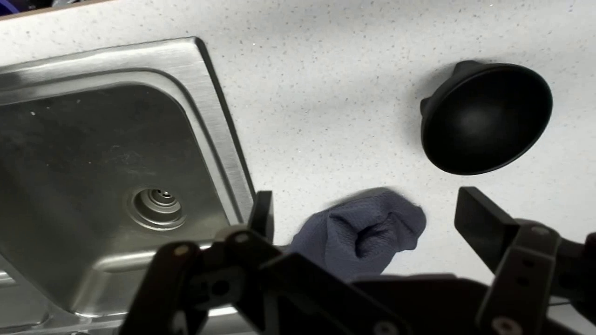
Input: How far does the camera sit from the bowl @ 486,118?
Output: 36cm from the camera.
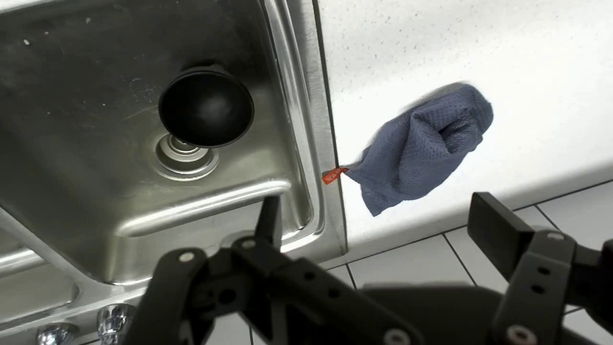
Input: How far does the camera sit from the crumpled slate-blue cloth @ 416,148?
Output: 45cm from the camera.
